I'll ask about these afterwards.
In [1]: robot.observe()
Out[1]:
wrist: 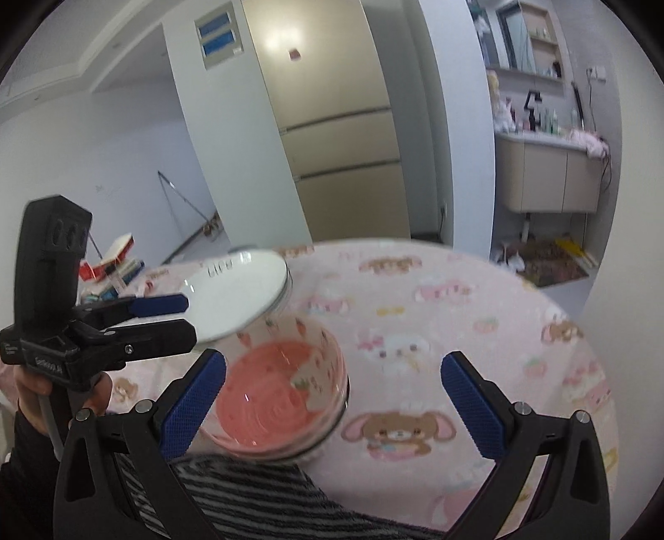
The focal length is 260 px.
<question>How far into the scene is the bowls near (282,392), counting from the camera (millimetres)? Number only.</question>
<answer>217</answer>
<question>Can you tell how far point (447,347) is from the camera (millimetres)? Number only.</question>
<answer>247</answer>
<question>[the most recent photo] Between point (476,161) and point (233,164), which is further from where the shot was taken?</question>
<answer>point (233,164)</answer>
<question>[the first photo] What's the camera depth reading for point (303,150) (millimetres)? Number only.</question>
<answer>1093</answer>
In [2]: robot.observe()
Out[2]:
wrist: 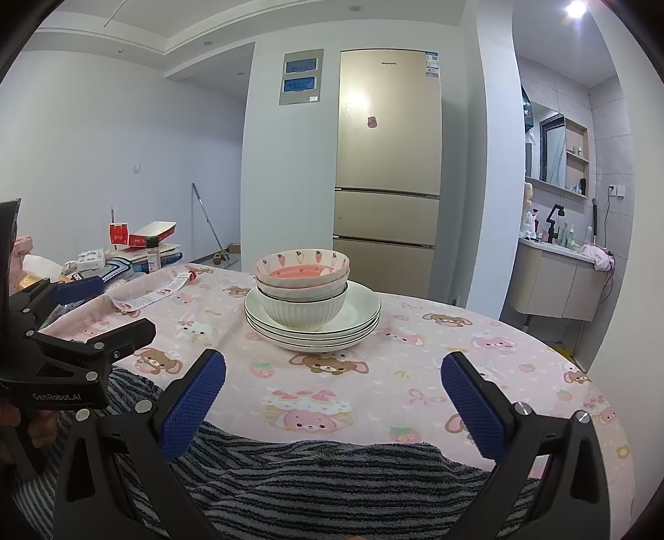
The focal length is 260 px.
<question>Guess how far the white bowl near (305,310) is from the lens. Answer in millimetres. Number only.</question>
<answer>287</answer>
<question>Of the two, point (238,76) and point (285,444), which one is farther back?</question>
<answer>point (238,76)</answer>
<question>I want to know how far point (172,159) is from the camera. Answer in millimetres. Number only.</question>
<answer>2356</answer>
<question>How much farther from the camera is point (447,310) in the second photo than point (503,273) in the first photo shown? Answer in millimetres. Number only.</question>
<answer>165</answer>
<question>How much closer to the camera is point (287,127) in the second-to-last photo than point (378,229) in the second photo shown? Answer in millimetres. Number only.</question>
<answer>210</answer>
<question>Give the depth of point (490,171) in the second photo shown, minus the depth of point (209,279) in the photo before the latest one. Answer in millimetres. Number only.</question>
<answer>649</answer>
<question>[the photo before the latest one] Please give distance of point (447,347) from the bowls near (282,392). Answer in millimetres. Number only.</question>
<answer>176</answer>
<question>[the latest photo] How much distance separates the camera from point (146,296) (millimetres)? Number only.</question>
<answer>444</answer>
